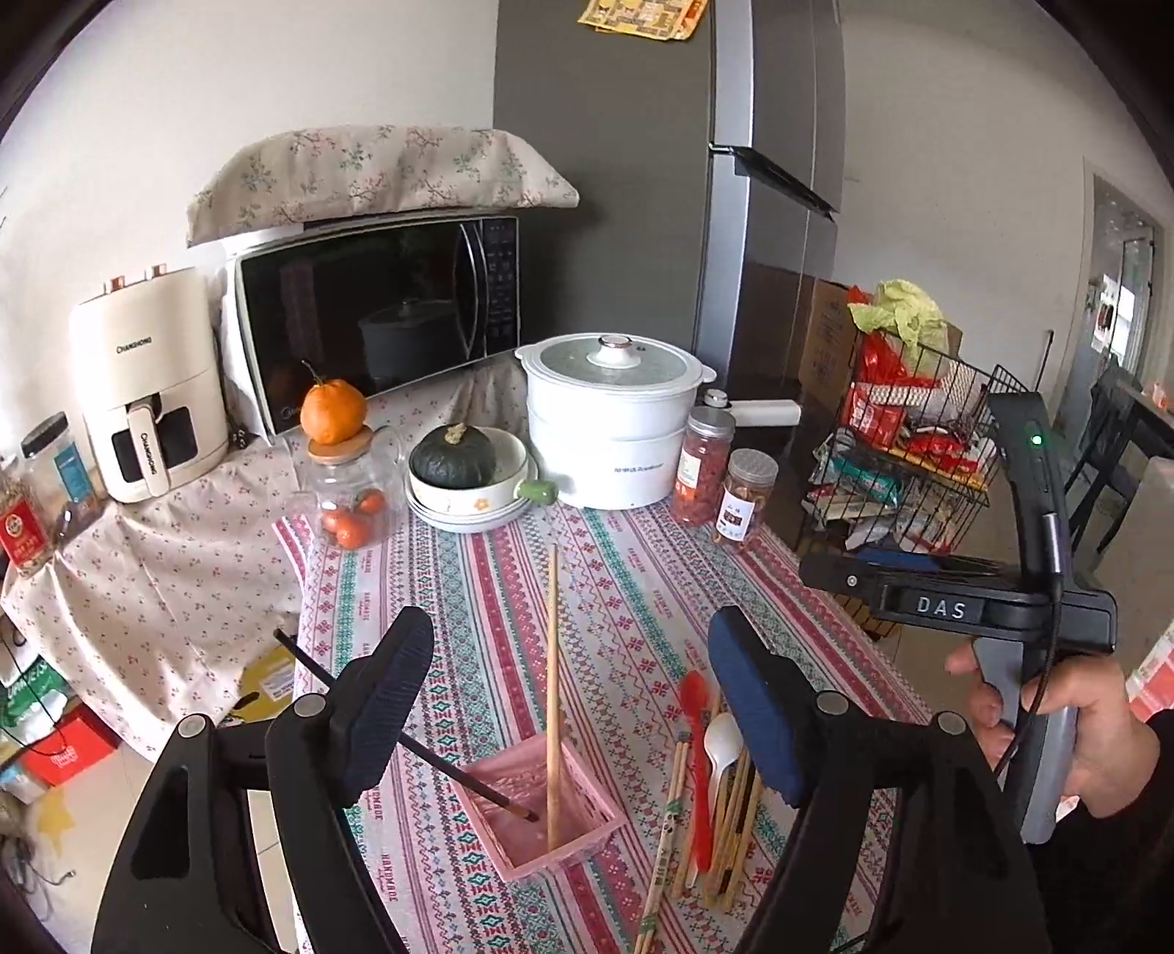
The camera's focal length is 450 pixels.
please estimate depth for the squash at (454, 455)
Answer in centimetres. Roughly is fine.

53

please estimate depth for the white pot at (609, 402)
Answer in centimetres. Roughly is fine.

50

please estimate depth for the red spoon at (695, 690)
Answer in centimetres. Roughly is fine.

38

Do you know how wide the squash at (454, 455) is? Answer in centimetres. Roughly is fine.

11

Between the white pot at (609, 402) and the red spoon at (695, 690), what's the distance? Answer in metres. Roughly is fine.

0.32

